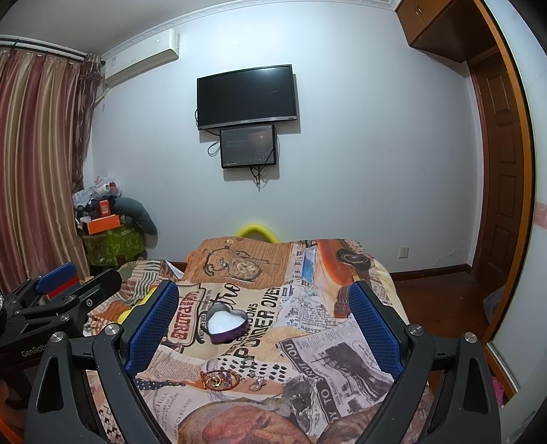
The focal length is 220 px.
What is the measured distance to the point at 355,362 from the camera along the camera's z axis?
0.35 m

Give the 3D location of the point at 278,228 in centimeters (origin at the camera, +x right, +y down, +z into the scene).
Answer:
(3.7, 4.9, 168.3)

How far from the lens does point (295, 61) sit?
136.2 centimetres

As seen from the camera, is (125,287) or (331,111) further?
(331,111)

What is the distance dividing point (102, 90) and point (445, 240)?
373.6 centimetres

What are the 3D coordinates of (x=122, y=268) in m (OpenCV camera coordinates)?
(-0.963, 0.296, 1.154)

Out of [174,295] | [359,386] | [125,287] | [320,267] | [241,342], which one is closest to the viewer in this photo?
[174,295]

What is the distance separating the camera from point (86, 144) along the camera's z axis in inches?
61.42

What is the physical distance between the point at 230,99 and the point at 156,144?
0.74m

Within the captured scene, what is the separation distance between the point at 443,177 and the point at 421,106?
61.4cm

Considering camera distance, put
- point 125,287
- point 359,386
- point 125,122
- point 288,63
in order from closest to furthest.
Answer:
point 359,386, point 125,287, point 288,63, point 125,122

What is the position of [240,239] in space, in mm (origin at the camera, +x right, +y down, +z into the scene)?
(-159, 84, 1047)

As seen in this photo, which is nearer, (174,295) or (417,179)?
(174,295)

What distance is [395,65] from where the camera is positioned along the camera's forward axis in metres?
1.26

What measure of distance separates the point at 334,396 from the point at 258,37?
2.08 metres

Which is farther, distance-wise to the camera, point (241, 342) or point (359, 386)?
point (241, 342)

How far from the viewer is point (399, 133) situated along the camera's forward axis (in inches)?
55.30

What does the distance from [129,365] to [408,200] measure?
186.1cm

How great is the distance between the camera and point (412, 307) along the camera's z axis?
1.33 metres

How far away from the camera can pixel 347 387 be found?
0.914ft

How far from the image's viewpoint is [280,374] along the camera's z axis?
312 mm

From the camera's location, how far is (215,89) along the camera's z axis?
1.41 metres

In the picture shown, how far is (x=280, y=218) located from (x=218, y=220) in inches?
19.13
